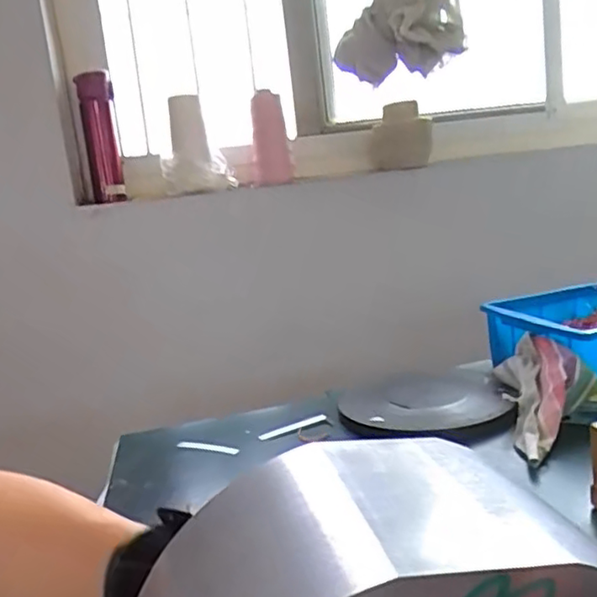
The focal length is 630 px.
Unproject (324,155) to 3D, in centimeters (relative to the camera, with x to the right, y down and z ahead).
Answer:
(5.0, -28.2, 124.1)

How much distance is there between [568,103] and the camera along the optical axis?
1247mm

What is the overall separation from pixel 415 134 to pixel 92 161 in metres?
0.56

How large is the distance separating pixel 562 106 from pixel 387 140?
38.7cm

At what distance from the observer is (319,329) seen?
1263 mm

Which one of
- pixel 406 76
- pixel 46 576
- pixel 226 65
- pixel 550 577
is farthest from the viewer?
pixel 226 65

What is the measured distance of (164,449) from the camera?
68.9cm

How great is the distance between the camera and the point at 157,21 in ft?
4.05

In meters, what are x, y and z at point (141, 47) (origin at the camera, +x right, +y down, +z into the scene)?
(-0.309, -0.494, 1.243)

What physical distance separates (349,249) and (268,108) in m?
0.30

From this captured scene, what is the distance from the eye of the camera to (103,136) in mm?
1041

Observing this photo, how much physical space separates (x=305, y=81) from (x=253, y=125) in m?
0.15

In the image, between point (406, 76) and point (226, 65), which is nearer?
point (406, 76)

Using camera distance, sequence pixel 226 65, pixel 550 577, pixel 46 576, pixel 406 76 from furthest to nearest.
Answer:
pixel 226 65 → pixel 406 76 → pixel 46 576 → pixel 550 577

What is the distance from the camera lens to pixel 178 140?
1055mm

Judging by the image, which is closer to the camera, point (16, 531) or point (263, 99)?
point (16, 531)

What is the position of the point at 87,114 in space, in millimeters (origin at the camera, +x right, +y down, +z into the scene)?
(-349, -303, 1042)

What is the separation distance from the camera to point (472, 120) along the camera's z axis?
1.25 metres

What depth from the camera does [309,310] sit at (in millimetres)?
1255

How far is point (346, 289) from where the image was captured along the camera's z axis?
1199mm

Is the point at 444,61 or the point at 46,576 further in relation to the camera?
the point at 444,61

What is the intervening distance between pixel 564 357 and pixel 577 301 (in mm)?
220

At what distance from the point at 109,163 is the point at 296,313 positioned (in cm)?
43.5
